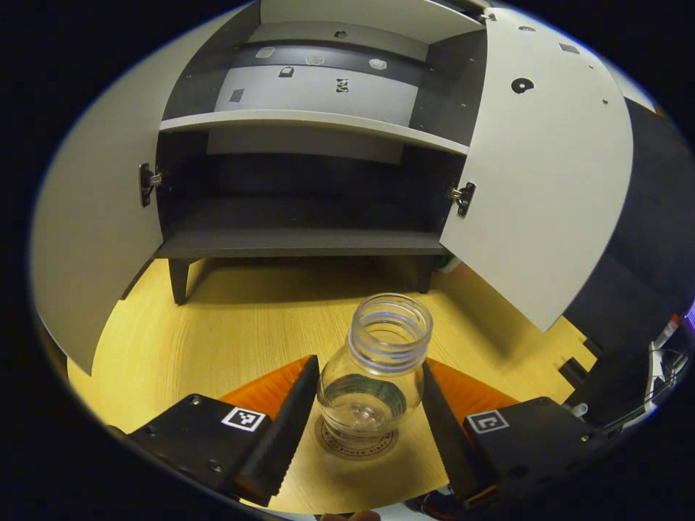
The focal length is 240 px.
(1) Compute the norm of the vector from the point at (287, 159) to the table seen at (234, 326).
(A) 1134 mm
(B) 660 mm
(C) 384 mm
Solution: (C) 384 mm
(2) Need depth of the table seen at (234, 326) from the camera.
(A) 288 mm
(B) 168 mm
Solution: (A) 288 mm
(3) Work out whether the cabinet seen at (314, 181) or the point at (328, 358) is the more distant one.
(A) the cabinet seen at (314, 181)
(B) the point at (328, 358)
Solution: (A) the cabinet seen at (314, 181)
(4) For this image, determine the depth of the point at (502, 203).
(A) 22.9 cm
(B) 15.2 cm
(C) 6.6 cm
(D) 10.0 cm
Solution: (A) 22.9 cm
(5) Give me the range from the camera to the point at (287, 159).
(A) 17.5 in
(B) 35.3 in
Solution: (A) 17.5 in
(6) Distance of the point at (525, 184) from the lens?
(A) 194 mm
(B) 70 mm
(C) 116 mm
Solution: (A) 194 mm
